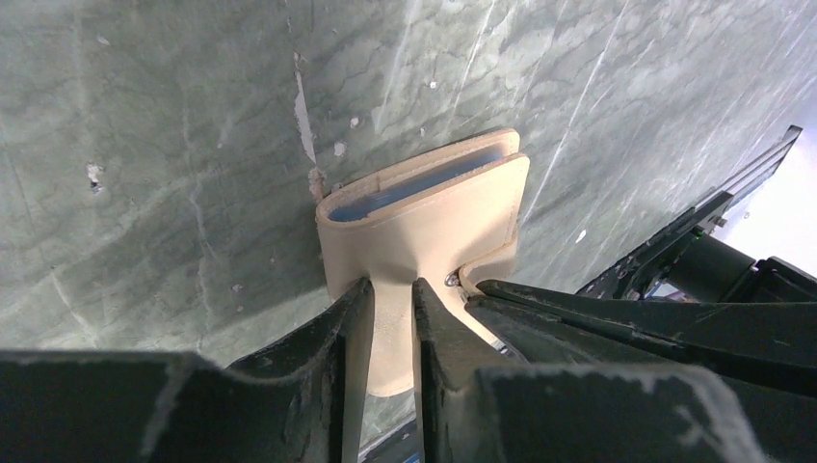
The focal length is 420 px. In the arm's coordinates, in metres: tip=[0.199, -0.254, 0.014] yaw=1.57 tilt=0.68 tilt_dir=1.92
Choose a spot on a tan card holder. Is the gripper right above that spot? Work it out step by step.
Tan card holder: at (434, 235)
Going straight down, the gripper lands at: (390, 282)
Error right in the picture: about 0.015 m
Error up in the picture: about 0.017 m
Picture right, in the arm's axes = (cos(yaw), sin(yaw)) = (cos(1.57), sin(1.57)) = (0.001, 1.000)
Picture up, in the arm's axes = (-sin(yaw), cos(yaw)) = (-1.000, 0.001)
Move = error right * picture right + error up * picture up = 0.015 * (0.001, 1.000) + 0.017 * (-1.000, 0.001) = (-0.017, 0.015) m
Target = tip + move = (0.199, -0.254) + (-0.017, 0.015) = (0.182, -0.239) m
Distance to move = sqrt((-0.017)^2 + 0.015^2) = 0.023 m
Lined up (within 0.02 m)? 0.023 >= 0.02, so no
